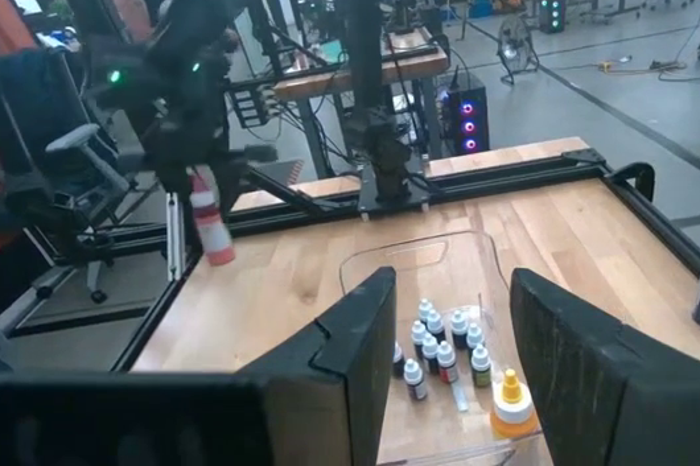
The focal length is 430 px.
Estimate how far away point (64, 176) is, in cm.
212.3
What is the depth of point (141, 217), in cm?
295.2
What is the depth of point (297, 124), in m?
2.077
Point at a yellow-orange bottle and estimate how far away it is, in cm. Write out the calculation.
Location: (514, 421)
Edges: (501, 382), (519, 436)
Size in pixels = √((519 − 501)² + (436 − 382)²) = 57 px
Physical size ≈ 4.0 cm
Depth = focal length × physical size ÷ size in pixels = 430 × 4.0 ÷ 57 = 30.2 cm
